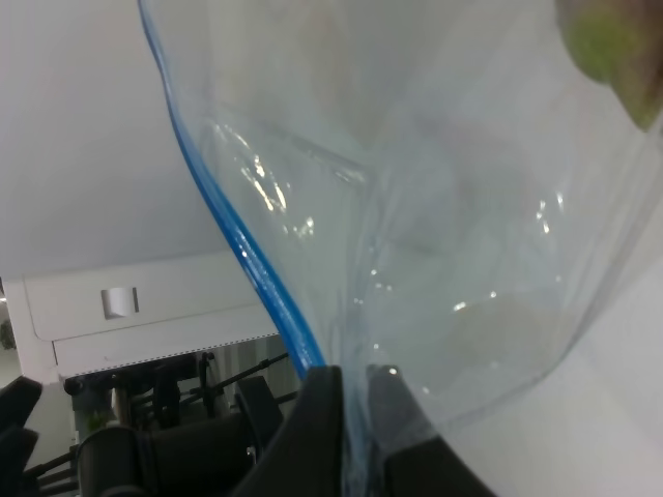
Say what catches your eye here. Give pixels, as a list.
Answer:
- blue strip [249,258]

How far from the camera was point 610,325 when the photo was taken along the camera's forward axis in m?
0.232

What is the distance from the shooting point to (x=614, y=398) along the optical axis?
0.231 m
